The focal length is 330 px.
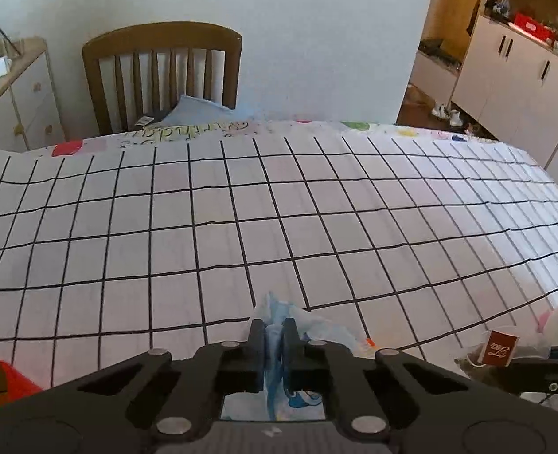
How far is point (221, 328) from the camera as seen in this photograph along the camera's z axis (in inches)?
8.69

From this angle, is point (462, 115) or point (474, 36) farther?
point (462, 115)

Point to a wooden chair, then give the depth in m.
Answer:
(163, 35), 0.746 m

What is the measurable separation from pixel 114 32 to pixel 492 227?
0.936 m

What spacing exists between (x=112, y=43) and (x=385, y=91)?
3.255 feet

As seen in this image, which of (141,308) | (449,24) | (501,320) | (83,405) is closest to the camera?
(83,405)

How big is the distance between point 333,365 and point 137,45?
94.3 centimetres

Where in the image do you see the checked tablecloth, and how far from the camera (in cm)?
(231,219), 29.2 cm

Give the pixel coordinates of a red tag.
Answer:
(497, 348)

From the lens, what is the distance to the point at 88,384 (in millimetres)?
69

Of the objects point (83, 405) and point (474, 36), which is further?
point (474, 36)

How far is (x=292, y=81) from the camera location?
3.516 ft

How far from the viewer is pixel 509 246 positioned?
1.039 feet

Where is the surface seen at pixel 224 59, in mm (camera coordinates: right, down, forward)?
(-148, -464, 830)

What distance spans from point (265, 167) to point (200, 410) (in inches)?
11.99

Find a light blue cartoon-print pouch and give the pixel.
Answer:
[275,379]

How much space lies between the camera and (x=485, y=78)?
1887 millimetres

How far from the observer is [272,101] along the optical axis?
43.52 inches

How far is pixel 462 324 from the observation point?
9.50 inches

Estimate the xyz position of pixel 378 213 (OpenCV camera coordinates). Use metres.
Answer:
(0.099, -0.014, 0.322)

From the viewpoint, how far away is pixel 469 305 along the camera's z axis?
254mm
